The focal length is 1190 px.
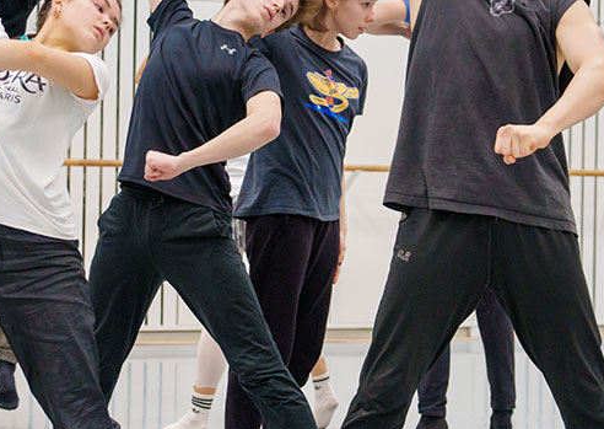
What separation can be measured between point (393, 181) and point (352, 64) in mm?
1061

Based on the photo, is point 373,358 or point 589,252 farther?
point 589,252

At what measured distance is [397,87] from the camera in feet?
23.9

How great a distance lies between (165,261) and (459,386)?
122 inches

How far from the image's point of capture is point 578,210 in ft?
25.5

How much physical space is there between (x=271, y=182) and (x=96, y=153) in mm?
3661

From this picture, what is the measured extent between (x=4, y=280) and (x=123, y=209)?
59 cm

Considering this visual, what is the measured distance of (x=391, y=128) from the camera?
7259 millimetres

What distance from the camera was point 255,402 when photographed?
2750mm

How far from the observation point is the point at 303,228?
322cm

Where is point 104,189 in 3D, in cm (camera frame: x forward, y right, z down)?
(667, -111, -14)

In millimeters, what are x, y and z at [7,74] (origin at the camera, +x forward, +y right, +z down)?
(2276, -570, -272)

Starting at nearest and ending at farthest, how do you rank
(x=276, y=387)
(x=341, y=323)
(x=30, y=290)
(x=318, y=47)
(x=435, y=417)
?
(x=30, y=290) → (x=276, y=387) → (x=318, y=47) → (x=435, y=417) → (x=341, y=323)

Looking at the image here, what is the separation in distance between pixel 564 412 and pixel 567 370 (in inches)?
3.8

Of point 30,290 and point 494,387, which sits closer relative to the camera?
point 30,290

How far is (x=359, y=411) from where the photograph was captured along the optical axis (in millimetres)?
2368

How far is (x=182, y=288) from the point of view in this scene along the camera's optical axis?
108 inches

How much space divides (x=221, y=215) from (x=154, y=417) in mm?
1867

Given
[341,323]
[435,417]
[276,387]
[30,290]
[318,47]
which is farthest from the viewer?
[341,323]

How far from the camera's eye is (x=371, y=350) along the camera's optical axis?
2393 millimetres

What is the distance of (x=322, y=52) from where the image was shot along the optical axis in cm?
335

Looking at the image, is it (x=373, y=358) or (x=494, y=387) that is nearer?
(x=373, y=358)

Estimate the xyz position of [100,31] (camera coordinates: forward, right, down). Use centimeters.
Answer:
(243, -42, -38)
